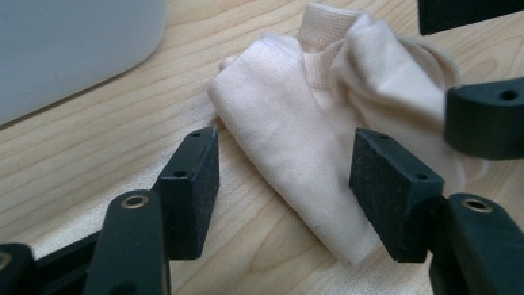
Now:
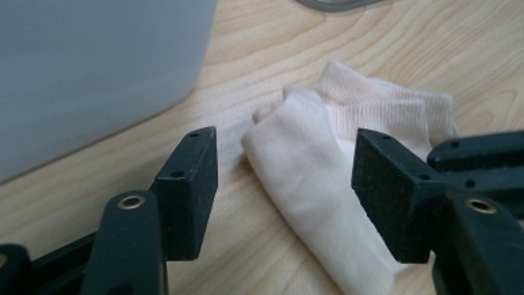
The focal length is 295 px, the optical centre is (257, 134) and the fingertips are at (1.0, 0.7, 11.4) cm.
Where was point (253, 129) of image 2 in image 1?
[218, 77]
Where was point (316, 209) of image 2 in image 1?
[292, 158]
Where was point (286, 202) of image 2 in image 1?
[259, 153]
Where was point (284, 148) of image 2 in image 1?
[253, 94]
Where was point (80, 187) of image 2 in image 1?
[36, 151]
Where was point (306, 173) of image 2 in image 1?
[280, 122]
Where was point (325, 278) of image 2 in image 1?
[306, 232]
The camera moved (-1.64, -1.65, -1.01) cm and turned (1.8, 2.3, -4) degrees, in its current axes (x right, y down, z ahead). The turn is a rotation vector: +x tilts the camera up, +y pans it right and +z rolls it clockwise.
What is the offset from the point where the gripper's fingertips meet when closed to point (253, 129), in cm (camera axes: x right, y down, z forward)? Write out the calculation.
In image 1: (218, 77)
Lens distortion: small
Corrected for the turn = (218, 77) rotated by (-1.8, -2.3, 4) degrees = (210, 83)
Parallax in y = 83 - 129 = -46 px
Pixels from centre = 83 - 134 = -51 px
Depth = (focal length · move down - pixels from centre · move ahead) / parallax = (295 · (-1.65) - (-51) · (-1.01)) / (-46) = (-486.75 - 51.51) / (-46) = -538.26 / (-46) = 11.7 cm
Right of the camera = (x - centre x) · depth / focal length = (253 - 257) · 11.7 / 295 = -0.2 cm
Down from the camera = (y - centre y) · depth / focal length = (129 - 134) · 11.7 / 295 = -0.2 cm
From the fingertips = (right, down, depth) - fingertips = (-0.2, -0.2, 11.7) - (1.0, 0.7, 11.4) = (-1.2, -0.9, 0.3) cm
Is that point where the fingertips would close? maybe
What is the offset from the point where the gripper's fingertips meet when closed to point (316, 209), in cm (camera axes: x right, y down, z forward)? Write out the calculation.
In image 1: (292, 158)
Lens distortion: small
Corrected for the turn = (292, 158) rotated by (-1.8, -2.3, 4) degrees = (278, 169)
Parallax in y = 169 - 209 = -40 px
Pixels from centre = 169 - 134 = 35 px
Depth = (focal length · move down - pixels from centre · move ahead) / parallax = (295 · (-1.65) - 35 · (-1.01)) / (-40) = (-486.75 - (-35.35)) / (-40) = -451.4 / (-40) = 11.3 cm
Right of the camera = (x - centre x) · depth / focal length = (316 - 257) · 11.3 / 295 = 2.3 cm
Down from the camera = (y - centre y) · depth / focal length = (209 - 134) · 11.3 / 295 = 2.9 cm
From the fingertips = (right, down, depth) - fingertips = (2.3, 2.9, 11.3) - (1.0, 0.7, 11.4) = (1.3, 2.2, -0.1) cm
Is that point where the fingertips would close? no
